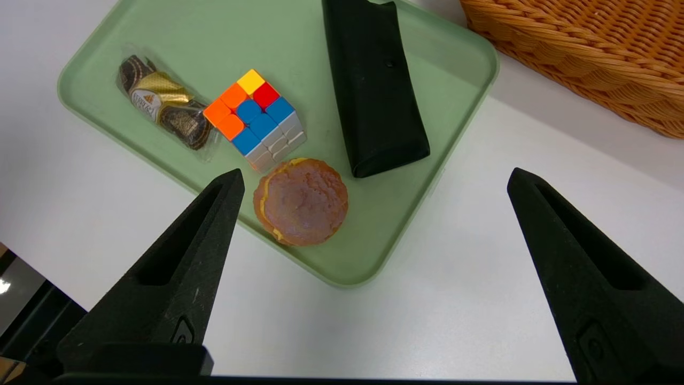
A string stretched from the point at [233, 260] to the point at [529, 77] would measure 32.6 centimetres.
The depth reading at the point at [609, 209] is 29.9 centimetres.
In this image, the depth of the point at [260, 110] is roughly 27.9 centimetres.
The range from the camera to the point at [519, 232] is 30.0 centimetres.
